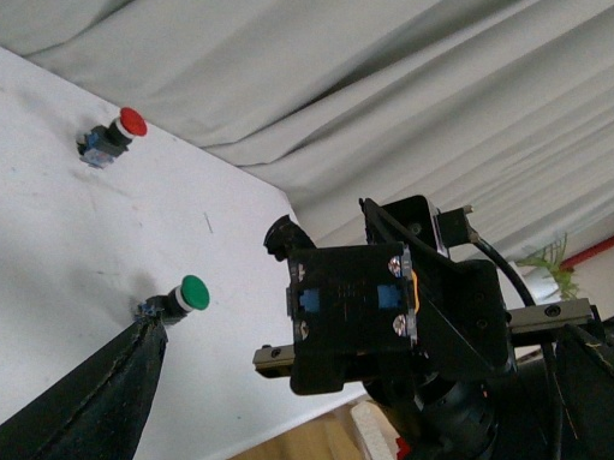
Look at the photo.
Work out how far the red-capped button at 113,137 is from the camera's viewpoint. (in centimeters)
53
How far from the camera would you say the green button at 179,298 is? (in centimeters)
47
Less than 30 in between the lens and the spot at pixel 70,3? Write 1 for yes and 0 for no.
1
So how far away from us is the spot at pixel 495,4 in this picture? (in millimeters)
716
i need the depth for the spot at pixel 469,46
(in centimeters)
78
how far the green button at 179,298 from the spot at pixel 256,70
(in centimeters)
36
